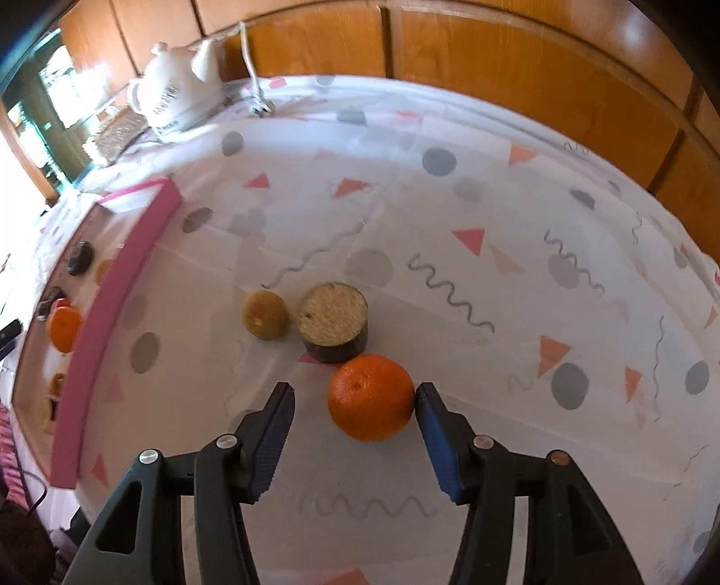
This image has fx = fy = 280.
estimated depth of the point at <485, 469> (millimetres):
61
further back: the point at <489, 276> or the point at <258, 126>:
point at <258, 126>
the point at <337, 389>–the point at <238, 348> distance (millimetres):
71
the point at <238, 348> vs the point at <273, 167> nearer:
point at <238, 348>
